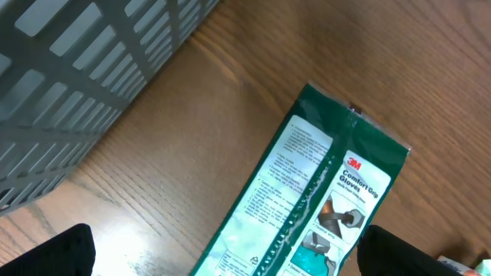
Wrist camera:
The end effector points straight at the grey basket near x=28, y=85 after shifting 8 cm to the left and 3 cm up.
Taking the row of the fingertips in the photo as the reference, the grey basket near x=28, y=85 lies above it.
